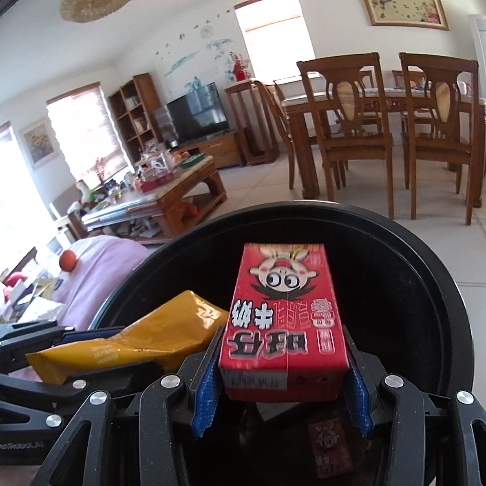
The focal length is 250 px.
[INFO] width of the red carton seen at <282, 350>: 5 cm
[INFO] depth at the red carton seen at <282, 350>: 9 cm
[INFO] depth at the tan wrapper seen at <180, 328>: 15 cm
